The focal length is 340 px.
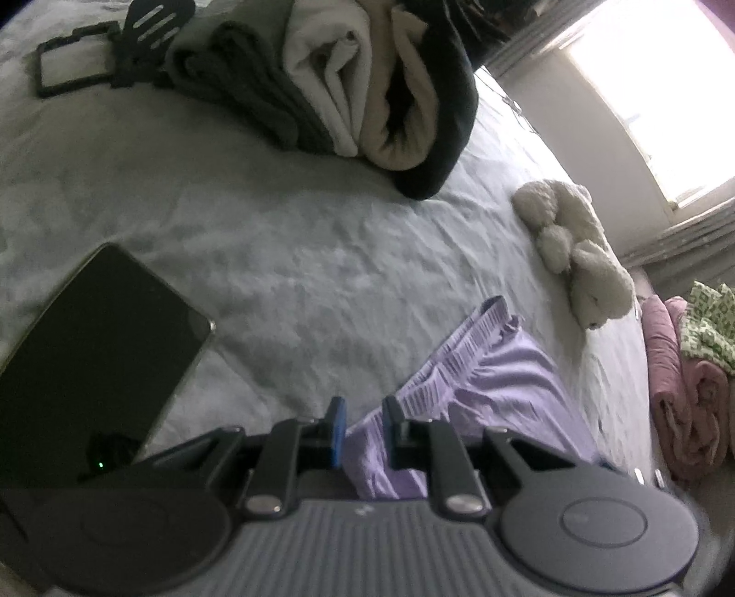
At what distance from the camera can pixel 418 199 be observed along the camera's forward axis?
0.306 meters

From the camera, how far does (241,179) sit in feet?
0.658

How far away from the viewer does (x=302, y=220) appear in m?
0.216

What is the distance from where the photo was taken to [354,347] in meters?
0.203

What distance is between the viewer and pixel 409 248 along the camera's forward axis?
10.64 inches

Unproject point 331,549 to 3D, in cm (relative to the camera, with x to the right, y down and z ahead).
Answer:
(-0.5, 3.8, 4.9)

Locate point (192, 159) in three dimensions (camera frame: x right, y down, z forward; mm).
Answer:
(-110, -107, 184)

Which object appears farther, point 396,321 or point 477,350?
point 477,350

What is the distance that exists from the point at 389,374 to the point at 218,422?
0.107 m

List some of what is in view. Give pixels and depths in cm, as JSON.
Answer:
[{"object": "dark tablet", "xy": [87, 358], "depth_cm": 11.3}, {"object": "plush toy", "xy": [573, 253], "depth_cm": 45.5}]

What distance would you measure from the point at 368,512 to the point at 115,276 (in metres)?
0.152

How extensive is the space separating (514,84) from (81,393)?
2656mm

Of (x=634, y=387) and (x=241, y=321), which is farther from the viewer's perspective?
(x=634, y=387)

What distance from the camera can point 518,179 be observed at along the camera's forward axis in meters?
0.573

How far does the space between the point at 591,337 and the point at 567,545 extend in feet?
1.985

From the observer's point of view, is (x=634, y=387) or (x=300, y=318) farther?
(x=634, y=387)

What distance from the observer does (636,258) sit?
1.715 m

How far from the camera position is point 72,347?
0.361ft
